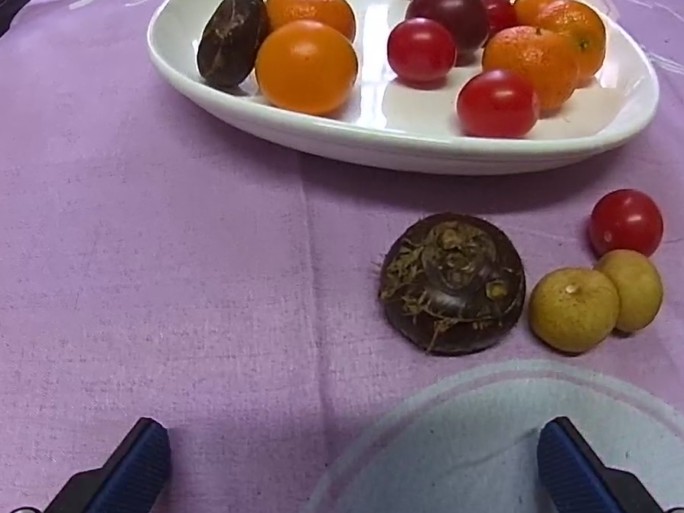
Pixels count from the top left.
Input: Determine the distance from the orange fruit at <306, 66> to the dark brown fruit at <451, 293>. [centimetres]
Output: 9.9
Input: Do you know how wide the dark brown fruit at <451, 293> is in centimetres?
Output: 4.1
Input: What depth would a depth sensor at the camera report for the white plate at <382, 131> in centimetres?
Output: 13.1
